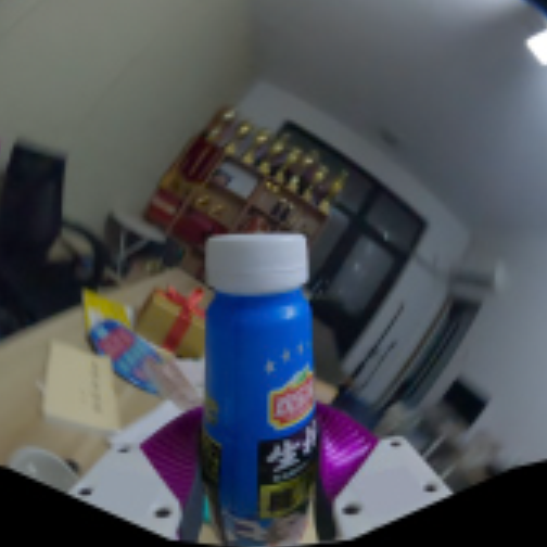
Quick one: the dark chair seen at <27, 223> or the point at <190, 236>, which is farther out from the camera?

point at <190, 236>

what is distance of the point at <444, 187> to the camera
Measure in m. Leave out the unit.

3.06

the depth at the point at <138, 278> (m)? Leave out the unit.

2.36

For the point at <154, 99> and the point at <291, 138>, whose distance to the camera is larger?

point at <291, 138>

distance from camera to the point at <125, 268> (m)? Leave out the unit.

2.30

Depth to the point at <408, 164>, please. Measure in m. Leave out the unit.

3.18

